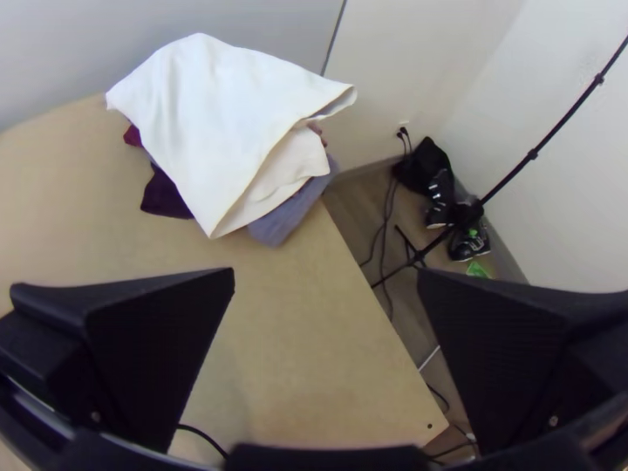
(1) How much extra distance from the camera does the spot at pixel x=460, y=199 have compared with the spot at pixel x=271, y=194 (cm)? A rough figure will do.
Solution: ~127 cm.
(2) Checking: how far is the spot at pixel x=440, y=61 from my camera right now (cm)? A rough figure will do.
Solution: ~98 cm.
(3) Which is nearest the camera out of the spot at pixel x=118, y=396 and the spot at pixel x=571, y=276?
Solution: The spot at pixel x=118, y=396.
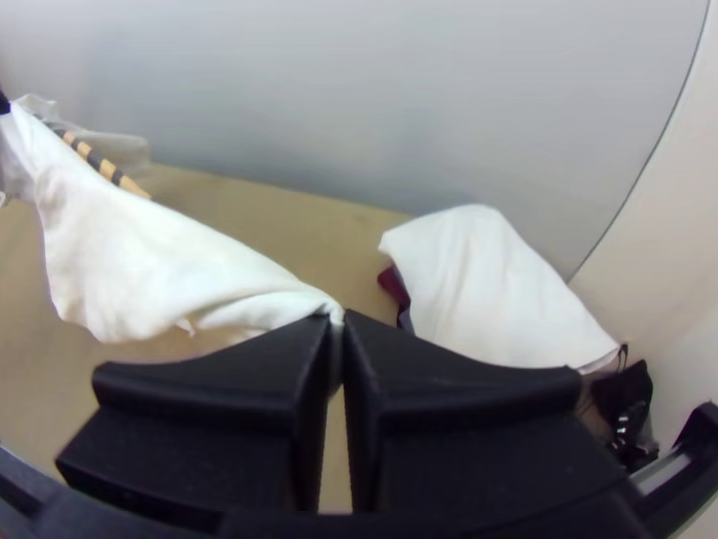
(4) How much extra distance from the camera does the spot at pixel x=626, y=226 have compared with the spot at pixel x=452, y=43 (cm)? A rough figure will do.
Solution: ~21 cm.
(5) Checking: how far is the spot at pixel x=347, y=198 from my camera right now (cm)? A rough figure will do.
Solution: ~73 cm.
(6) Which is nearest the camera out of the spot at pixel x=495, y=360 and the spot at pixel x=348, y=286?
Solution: The spot at pixel x=495, y=360.
